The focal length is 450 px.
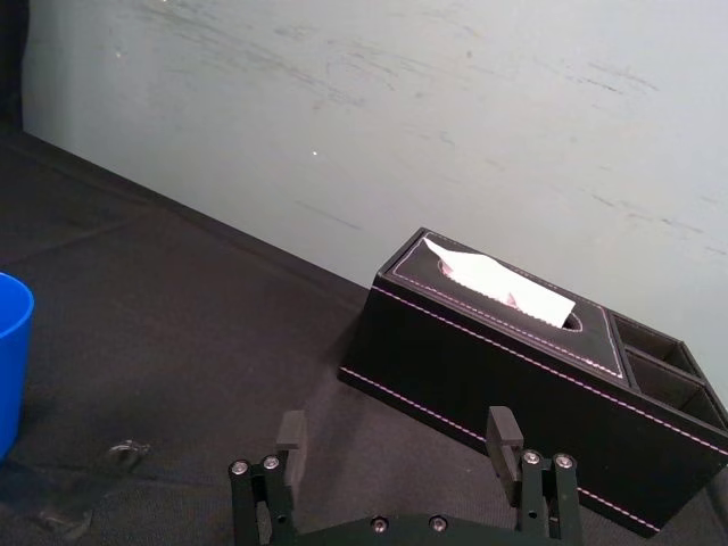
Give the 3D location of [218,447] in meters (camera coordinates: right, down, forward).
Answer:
(-0.087, 0.097, 0.258)

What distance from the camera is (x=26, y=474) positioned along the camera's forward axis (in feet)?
0.694

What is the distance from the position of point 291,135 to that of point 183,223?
31.2 cm

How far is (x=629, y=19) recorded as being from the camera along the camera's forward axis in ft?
1.725

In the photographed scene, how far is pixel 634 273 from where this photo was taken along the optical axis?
2.040 feet

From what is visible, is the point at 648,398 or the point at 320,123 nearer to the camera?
the point at 648,398

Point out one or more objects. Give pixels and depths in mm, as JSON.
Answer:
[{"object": "black leather tissue box", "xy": [512, 364], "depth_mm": 286}]

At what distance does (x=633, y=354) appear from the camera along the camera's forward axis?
0.320 m

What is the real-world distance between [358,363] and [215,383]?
100mm

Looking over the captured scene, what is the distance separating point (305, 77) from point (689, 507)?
0.682m

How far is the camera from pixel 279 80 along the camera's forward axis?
0.694 meters

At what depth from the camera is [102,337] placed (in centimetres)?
30.1

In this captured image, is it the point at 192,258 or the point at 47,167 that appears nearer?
the point at 192,258

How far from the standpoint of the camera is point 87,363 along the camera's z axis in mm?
279

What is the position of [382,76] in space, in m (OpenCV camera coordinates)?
(0.020, -0.293, 0.642)

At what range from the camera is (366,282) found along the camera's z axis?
770 millimetres

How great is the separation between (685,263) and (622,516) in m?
0.433

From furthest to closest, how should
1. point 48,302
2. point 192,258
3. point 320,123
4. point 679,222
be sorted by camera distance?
point 320,123 → point 679,222 → point 192,258 → point 48,302
